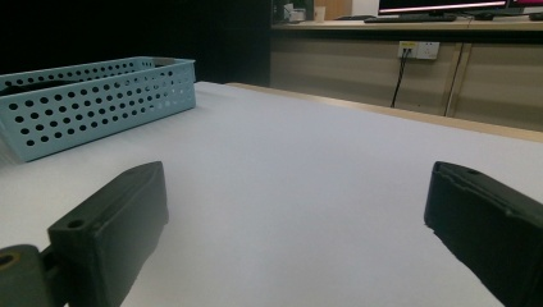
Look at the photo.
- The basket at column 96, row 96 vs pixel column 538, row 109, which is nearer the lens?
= basket at column 96, row 96
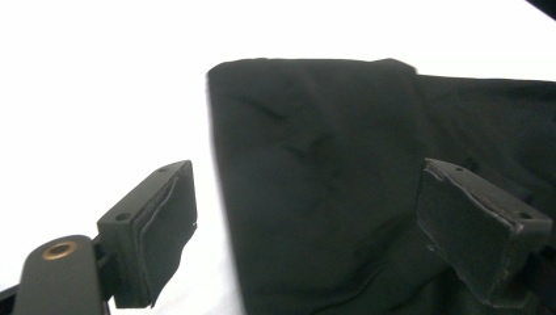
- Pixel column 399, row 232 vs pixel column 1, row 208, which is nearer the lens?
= pixel column 1, row 208
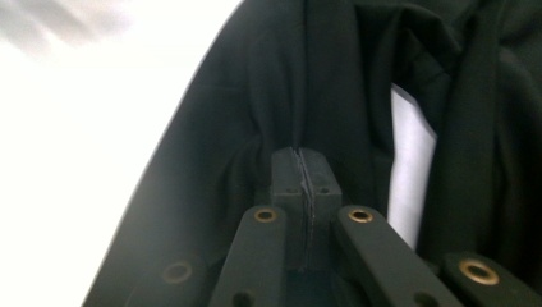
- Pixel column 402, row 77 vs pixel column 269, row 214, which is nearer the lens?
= pixel column 269, row 214
